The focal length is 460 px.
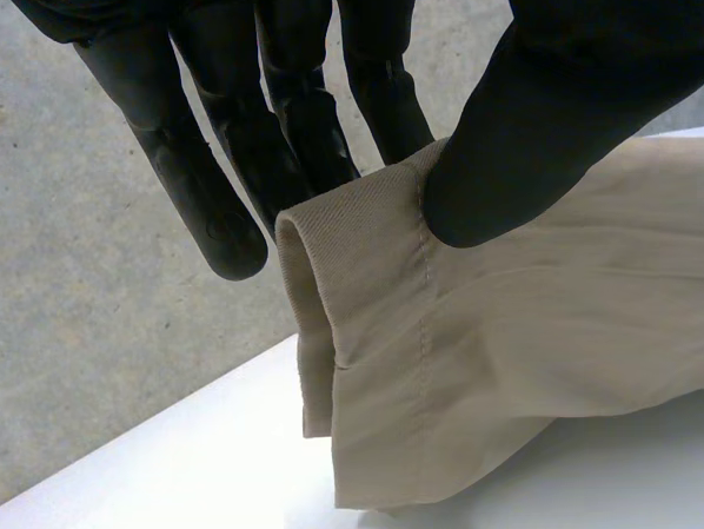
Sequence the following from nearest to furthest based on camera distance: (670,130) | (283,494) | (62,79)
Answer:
(283,494)
(62,79)
(670,130)

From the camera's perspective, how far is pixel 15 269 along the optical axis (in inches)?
21.94

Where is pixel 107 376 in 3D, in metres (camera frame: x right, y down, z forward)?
(-0.320, 0.147, 0.604)

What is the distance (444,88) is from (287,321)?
1.408 feet

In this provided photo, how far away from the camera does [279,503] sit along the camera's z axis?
0.345 meters

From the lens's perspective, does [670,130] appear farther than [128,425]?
Yes

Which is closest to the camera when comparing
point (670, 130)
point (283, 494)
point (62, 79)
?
point (283, 494)

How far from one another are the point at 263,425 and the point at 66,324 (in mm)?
304

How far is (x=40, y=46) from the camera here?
541mm

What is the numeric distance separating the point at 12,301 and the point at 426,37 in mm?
666

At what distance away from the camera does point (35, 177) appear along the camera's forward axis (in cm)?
55.4

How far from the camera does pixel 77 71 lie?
1.822ft

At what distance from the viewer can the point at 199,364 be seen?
0.642m

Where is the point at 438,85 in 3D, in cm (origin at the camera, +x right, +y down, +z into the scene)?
(13.4, -27.7, 71.3)

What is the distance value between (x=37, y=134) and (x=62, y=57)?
0.317ft

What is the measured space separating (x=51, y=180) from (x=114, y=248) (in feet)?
0.344

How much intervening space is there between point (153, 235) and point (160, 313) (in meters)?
0.105

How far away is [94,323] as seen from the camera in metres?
0.592

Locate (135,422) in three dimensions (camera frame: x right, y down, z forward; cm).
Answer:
(-29.1, 21.3, 62.1)

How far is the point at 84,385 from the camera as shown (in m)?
0.596

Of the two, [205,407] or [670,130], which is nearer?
[205,407]

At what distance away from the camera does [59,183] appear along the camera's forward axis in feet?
1.844

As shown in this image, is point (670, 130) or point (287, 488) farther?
point (670, 130)
